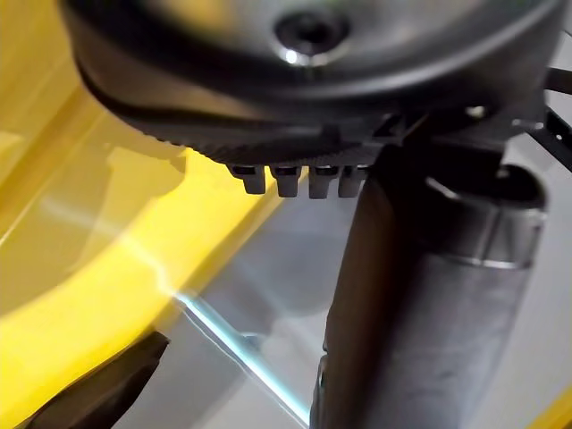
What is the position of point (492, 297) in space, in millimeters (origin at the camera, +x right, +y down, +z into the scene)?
(35, 12, 48)

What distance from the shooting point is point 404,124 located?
0.052 m

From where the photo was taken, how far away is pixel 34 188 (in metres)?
0.131

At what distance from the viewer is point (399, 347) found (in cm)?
5.4

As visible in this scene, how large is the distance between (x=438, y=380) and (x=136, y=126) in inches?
3.44

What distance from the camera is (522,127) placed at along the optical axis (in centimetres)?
4.9

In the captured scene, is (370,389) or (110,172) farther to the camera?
(110,172)

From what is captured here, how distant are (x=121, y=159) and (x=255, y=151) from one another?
129 mm

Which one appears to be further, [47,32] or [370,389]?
[47,32]

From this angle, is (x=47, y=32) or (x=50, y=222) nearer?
(x=47, y=32)

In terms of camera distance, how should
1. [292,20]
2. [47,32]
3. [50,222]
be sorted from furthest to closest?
1. [50,222]
2. [47,32]
3. [292,20]

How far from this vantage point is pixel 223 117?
5.3cm

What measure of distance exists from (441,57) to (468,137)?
0.059 ft

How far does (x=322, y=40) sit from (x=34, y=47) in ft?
0.434

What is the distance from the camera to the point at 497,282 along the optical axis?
4.7 centimetres

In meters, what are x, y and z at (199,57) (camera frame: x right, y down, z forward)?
(-0.016, -0.028, 0.044)

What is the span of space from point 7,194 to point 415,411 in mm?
189

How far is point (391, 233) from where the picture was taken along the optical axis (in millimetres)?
53

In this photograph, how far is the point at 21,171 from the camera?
0.408 feet

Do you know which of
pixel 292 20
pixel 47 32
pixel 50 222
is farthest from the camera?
pixel 50 222

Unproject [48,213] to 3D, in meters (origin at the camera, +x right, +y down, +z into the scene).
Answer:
(-0.134, -0.008, 0.141)

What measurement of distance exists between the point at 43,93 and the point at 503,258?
0.174m

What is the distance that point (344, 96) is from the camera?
46 mm
